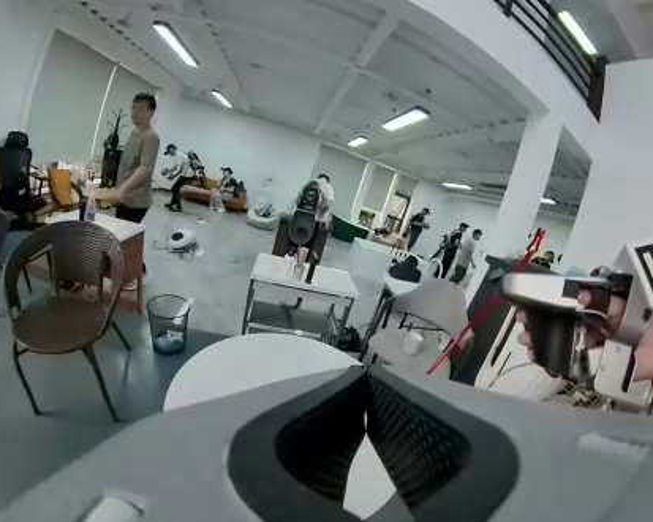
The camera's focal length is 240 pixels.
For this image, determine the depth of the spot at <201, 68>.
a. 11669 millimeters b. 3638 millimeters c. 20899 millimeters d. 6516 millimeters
b
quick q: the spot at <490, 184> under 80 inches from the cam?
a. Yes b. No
b
